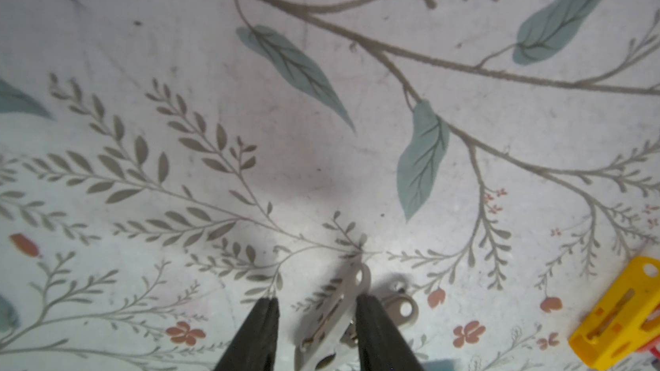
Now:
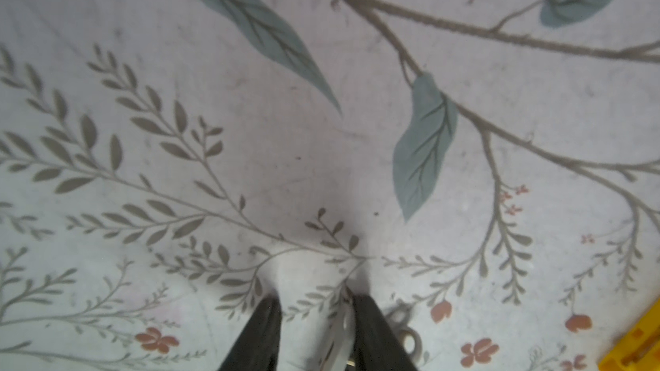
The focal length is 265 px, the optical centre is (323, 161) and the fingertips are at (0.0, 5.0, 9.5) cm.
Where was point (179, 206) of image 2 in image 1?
[215, 212]
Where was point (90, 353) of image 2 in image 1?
[123, 348]
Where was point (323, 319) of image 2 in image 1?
[333, 308]
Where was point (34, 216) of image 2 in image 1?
[85, 223]
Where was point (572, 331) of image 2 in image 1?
[546, 312]
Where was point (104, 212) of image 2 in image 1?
[147, 218]
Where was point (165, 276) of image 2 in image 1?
[198, 274]
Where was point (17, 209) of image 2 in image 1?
[70, 218]
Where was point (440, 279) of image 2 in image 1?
[435, 270]
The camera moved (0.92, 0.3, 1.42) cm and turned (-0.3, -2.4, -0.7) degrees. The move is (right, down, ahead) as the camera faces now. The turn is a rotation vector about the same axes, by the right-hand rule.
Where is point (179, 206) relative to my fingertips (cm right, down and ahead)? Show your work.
Same point in image 1: (215, 212)
Lens distortion: small
Without the rotation = (215, 212) rotated by (0.3, 2.4, 0.7) degrees = (227, 209)
Parallax in x = 227 - 179 = 48 px
Pixels from centre = 227 - 323 = -96 px
Depth = (focal length · move right - pixels from centre · move ahead) / parallax = (265 · 0.92 - (-96) · 1.42) / 48 = (243.8 - (-136.32)) / 48 = 380.12 / 48 = 7.9 cm
Right of the camera = (x - centre x) · depth / focal length = (179 - 323) · 7.9 / 265 = -4.3 cm
Down from the camera = (y - centre y) · depth / focal length = (206 - 161) · 7.9 / 265 = 1.3 cm
From the fingertips = (right, down, depth) - fingertips = (-4.3, 1.3, 7.9) - (0.0, 5.0, 9.5) = (-4.3, -3.7, -1.6) cm
If I closed now, would that point be between the fingertips? no
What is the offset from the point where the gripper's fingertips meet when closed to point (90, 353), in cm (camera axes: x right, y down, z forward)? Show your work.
Same point in image 1: (123, 348)
Lens distortion: small
Without the rotation = (123, 348) rotated by (0.3, 2.4, 0.7) degrees = (138, 338)
Parallax in x = 138 - 90 = 48 px
Pixels from centre = 138 - 323 = -185 px
Depth = (focal length · move right - pixels from centre · move ahead) / parallax = (265 · 0.92 - (-185) · 1.42) / 48 = (243.8 - (-262.7)) / 48 = 506.5 / 48 = 10.6 cm
Right of the camera ≈ -9.3 cm
Down from the camera ≈ 7.3 cm
From the fingertips = (right, down, depth) - fingertips = (-9.3, 7.3, 10.6) - (0.0, 5.0, 9.5) = (-9.3, 2.3, 1.1) cm
If I closed now, would that point be between the fingertips? no
